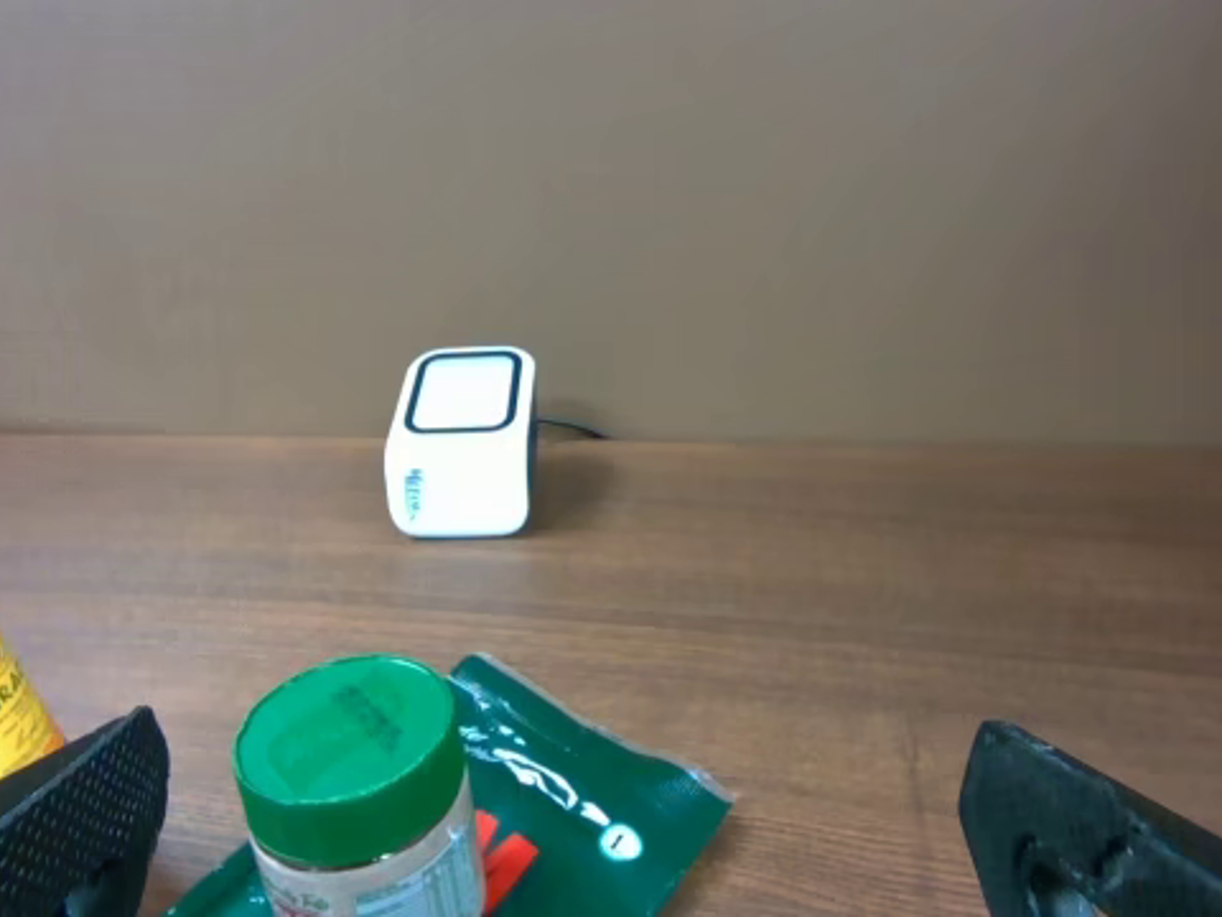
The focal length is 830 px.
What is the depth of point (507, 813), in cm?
30.2
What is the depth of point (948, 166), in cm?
52.1
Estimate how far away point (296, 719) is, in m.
0.246
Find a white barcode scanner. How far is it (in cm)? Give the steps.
Position in the image: (462, 421)
Edge pixels: (388, 441), (533, 441)
Apparent size = 533 - 388 = 145 px
True size ≈ 9.1 cm
Distance from the camera = focal length * true size / apparent size = 830 * 9.1 / 145 = 52.1 cm
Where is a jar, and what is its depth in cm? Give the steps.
Position in the image: (350, 752)
Edge pixels: (246, 813), (467, 778)
Apparent size = sqrt((467 - 246)^2 + (813 - 778)^2) = 224 px
True size ≈ 6.1 cm
Distance from the camera = focal length * true size / apparent size = 830 * 6.1 / 224 = 22.6 cm
